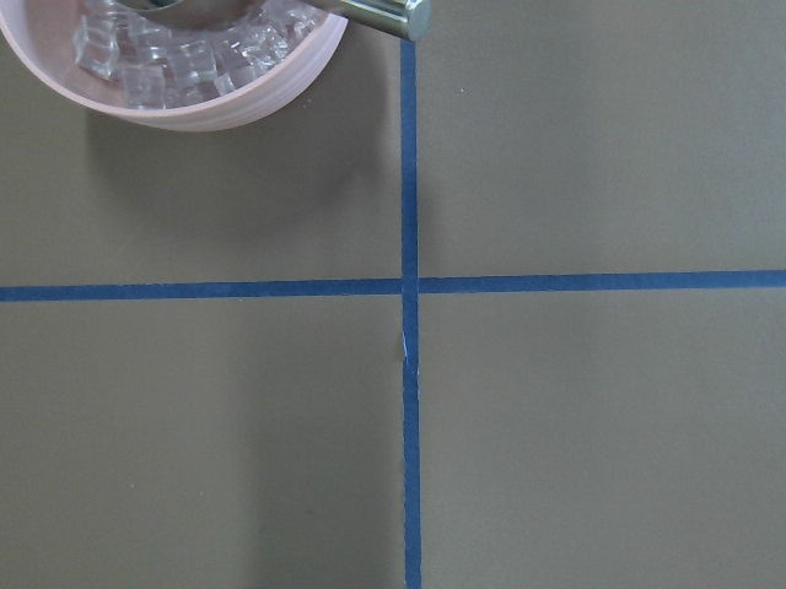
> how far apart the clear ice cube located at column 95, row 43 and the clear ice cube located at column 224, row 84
I'd say 8.8 cm.
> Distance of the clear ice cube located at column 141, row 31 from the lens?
Roughly 33.6 cm from the viewpoint.
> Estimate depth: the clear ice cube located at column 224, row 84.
It's roughly 31.8 cm from the lens.
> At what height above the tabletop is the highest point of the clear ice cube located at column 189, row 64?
It reaches 5.3 cm.
